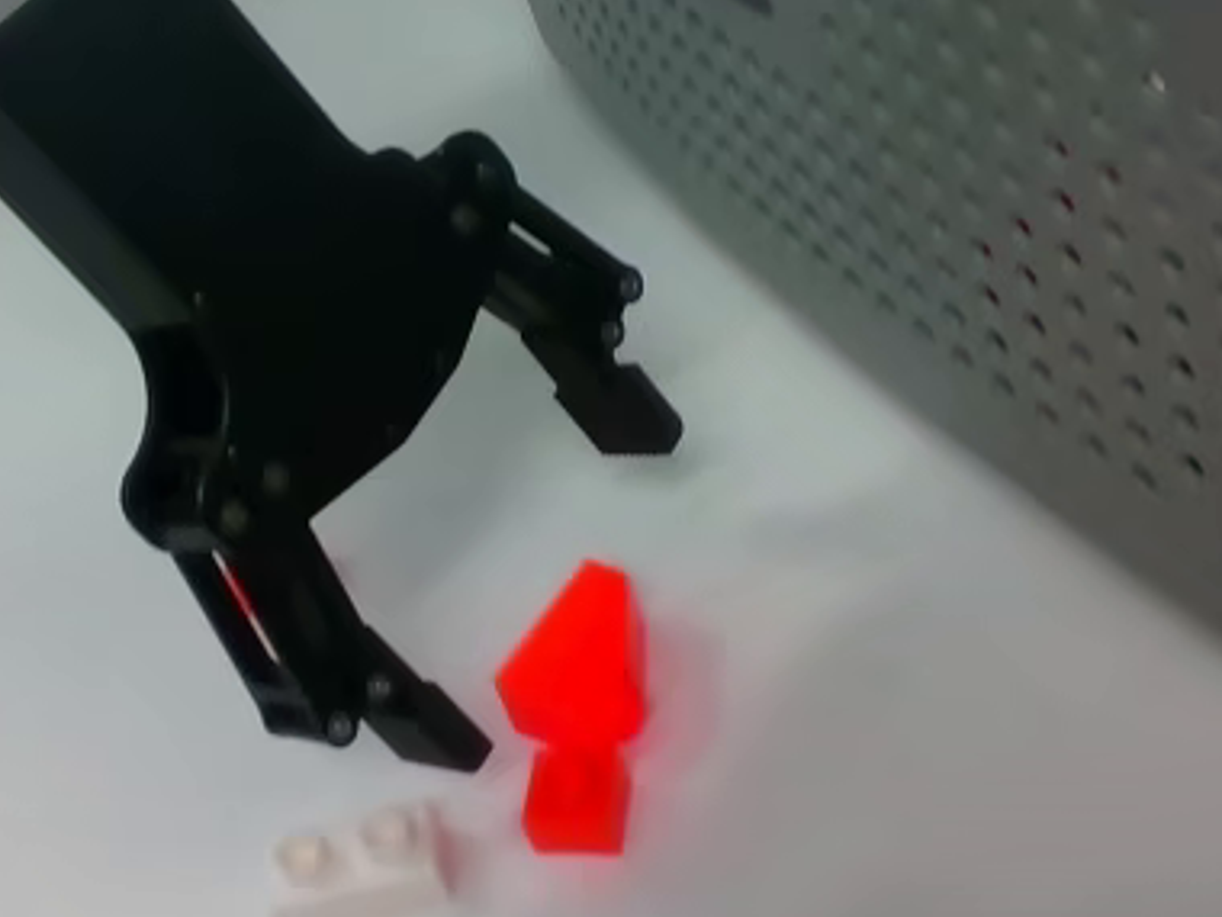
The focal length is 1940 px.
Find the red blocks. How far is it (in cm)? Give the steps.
Pixel: (574, 657)
Edges: (572, 574), (572, 854)
Apparent span = 854 - 574 = 280 px
Physical span ≈ 5.2 cm
Depth = focal length * physical span / apparent span = 1940 * 5.2 / 280 = 36.0 cm
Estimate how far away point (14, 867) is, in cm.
37.6
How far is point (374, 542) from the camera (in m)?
0.41
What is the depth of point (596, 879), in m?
0.33
